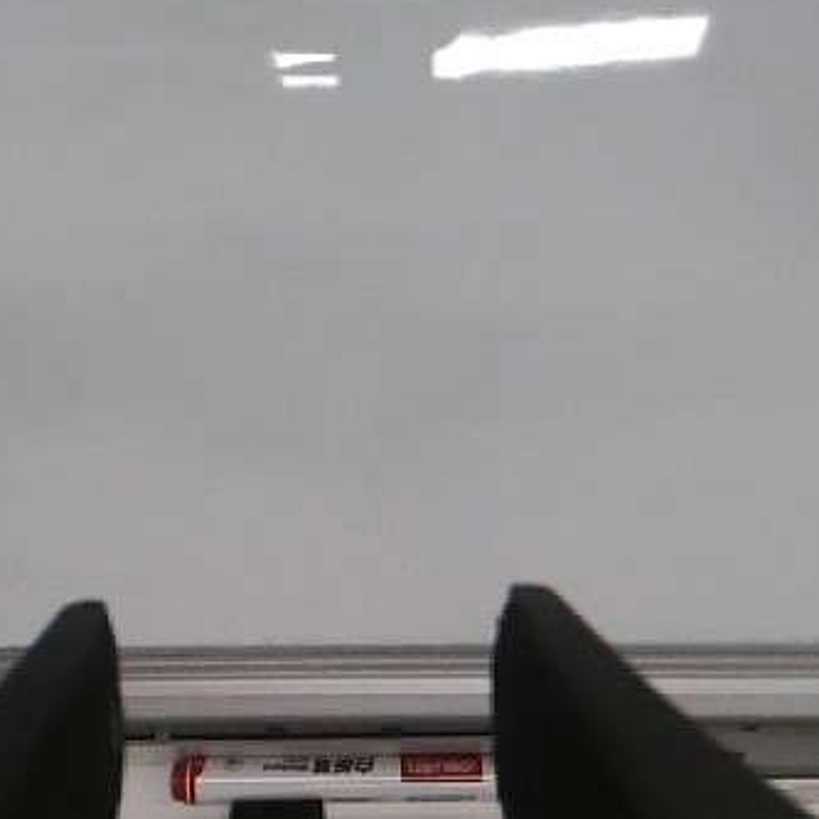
How far are the gripper fingertips from the board at pixel (257, 281) in cm?
15 cm
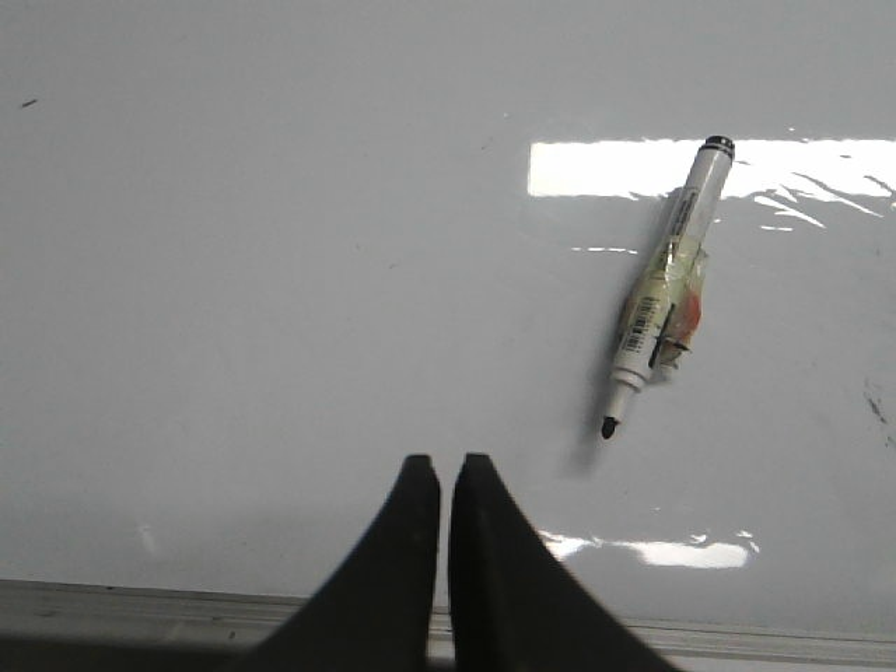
How far are the gripper fingertips from the uncapped marker at pixel (668, 287) in cm?
18 cm
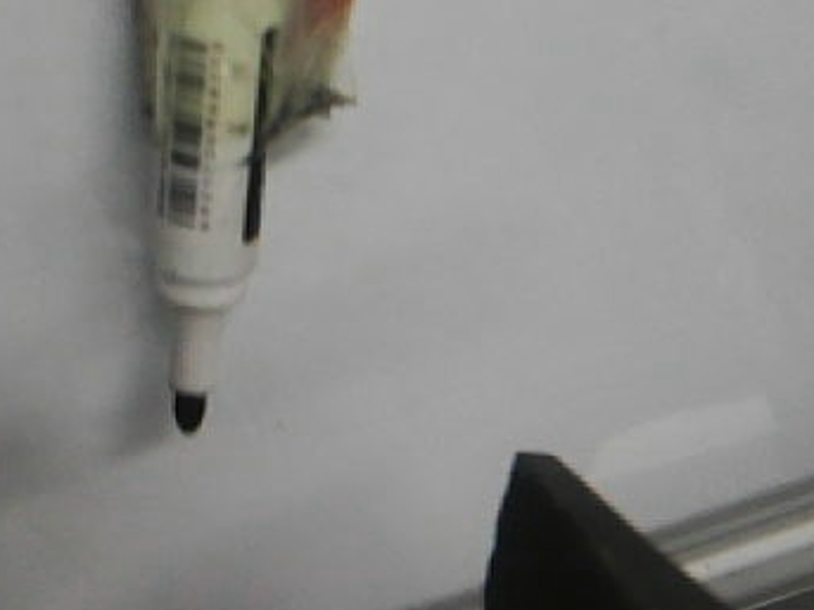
How far are the gripper fingertips from the uncapped black-tipped marker at pixel (207, 105) in cm?
5 cm
